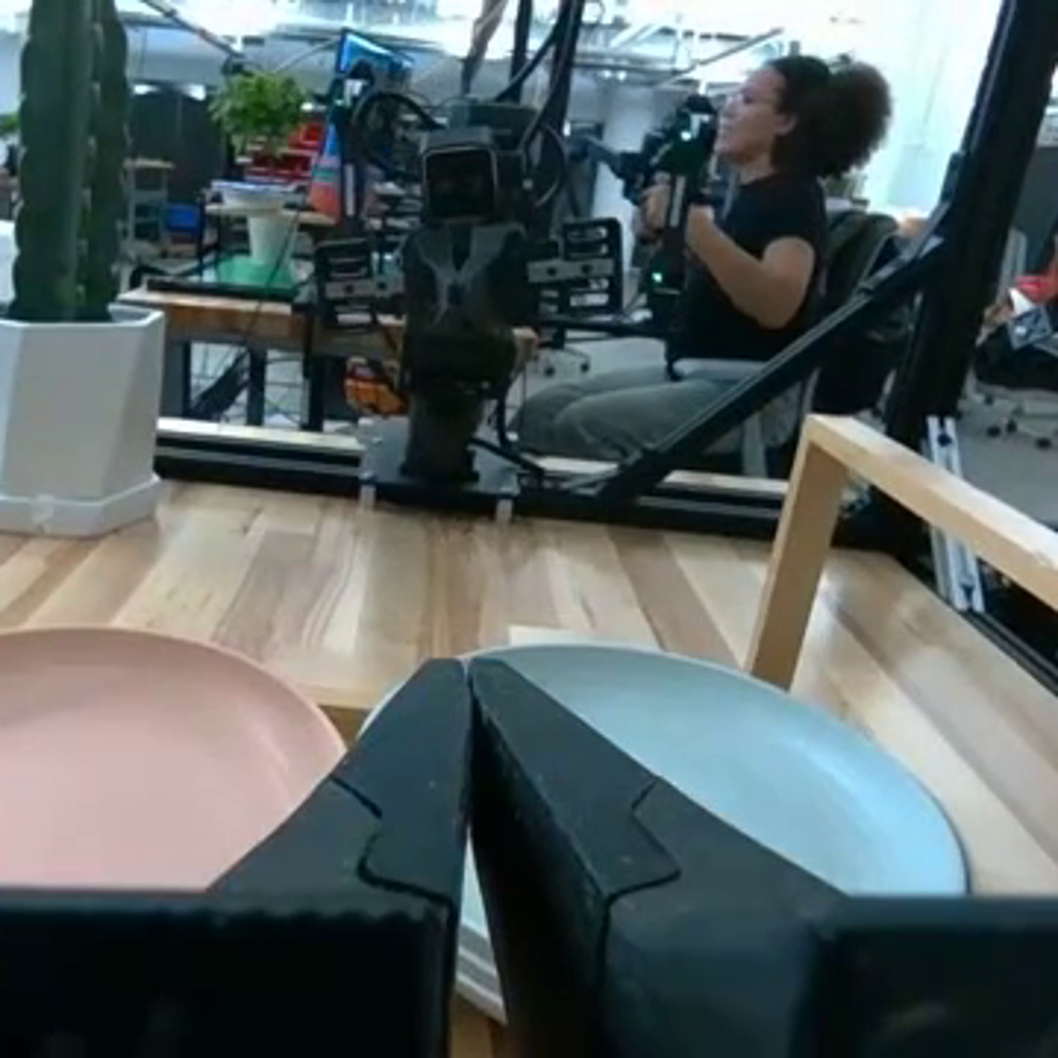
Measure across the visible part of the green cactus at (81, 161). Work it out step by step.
Actual span ≈ 6.0 cm
Opposite edges: (26, 159), (122, 163)
Span in the image = √((122 − 26)² + (163 − 159)²) = 96 px
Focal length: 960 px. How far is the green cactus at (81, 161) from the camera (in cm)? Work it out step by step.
Depth = focal length × actual span ÷ span in the image = 960 × 6.0 ÷ 96 = 60.0 cm
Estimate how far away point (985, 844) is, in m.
0.40
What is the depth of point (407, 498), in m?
0.75
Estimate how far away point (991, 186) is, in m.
0.65
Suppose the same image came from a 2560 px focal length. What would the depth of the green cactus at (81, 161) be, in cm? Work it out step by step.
Depth = focal length × actual span ÷ span in the image = 2560 × 6.0 ÷ 96 = 160.0 cm
